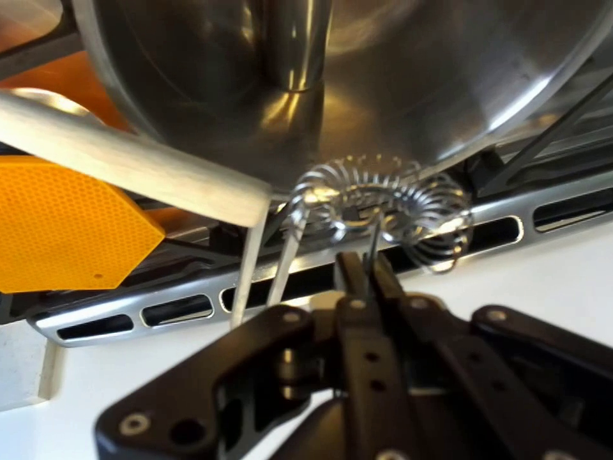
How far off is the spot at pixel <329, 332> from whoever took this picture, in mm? 124
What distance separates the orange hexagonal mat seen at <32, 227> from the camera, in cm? 34.8
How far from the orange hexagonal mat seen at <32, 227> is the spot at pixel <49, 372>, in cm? 24.9
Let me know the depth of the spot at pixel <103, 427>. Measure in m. 0.080
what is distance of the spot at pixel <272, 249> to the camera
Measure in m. 0.435
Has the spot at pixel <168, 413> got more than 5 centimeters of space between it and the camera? yes
